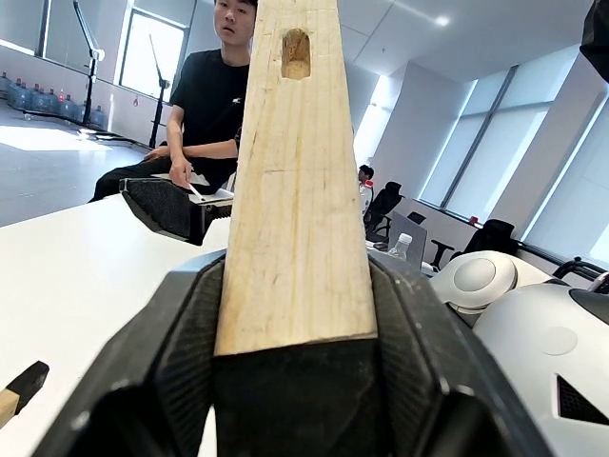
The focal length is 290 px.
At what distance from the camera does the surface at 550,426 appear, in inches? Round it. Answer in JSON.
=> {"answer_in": 5}
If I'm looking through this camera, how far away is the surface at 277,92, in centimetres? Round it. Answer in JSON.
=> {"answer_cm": 12}
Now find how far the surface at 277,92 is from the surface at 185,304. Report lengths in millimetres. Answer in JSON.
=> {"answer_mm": 92}
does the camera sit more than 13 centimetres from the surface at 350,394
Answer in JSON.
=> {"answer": false}
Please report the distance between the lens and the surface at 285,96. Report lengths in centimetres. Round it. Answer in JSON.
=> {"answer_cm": 11}
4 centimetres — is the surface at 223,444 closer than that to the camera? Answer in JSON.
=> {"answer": false}
